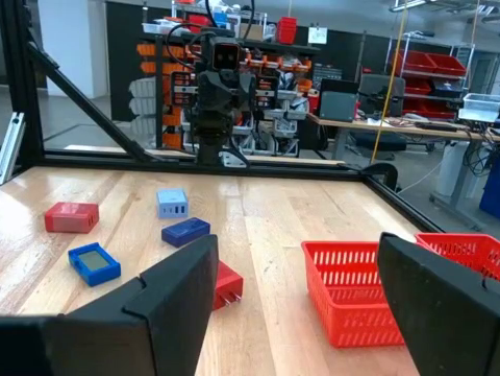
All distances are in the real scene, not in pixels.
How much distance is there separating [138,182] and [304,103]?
1827 mm

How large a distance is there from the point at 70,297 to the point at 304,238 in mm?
312

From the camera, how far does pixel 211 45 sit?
0.577m

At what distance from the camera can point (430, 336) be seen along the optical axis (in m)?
0.076

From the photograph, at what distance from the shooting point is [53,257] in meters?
0.411

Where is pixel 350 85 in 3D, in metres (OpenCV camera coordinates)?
(0.684, -0.689, 2.263)

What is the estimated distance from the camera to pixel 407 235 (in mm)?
542

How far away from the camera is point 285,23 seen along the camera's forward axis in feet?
7.325

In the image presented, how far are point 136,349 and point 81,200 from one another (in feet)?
1.904

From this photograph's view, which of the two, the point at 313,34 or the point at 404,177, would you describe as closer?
the point at 404,177

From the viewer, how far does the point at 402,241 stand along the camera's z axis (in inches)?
3.74

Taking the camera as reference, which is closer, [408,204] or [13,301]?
[13,301]

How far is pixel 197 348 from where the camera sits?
0.283 ft

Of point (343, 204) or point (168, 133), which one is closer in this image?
point (343, 204)

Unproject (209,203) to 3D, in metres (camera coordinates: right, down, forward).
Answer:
(-0.072, 0.027, 0.604)

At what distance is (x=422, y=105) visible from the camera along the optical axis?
363.3 cm

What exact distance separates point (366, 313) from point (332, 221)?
0.962 feet
